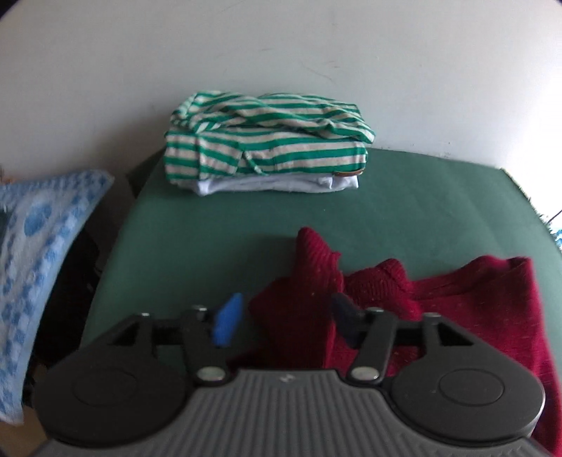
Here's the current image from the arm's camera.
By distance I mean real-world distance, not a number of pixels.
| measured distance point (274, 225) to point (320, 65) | 26.3 centimetres |
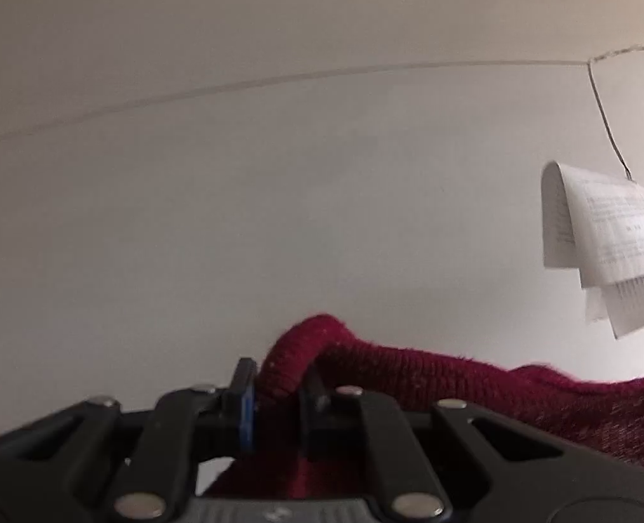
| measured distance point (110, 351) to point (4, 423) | 29.9 centimetres |
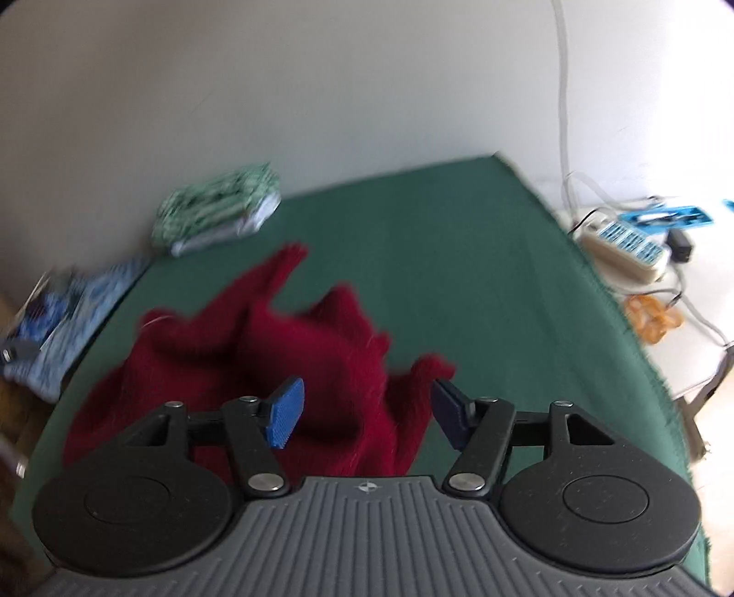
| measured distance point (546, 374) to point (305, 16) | 64.8 centimetres |
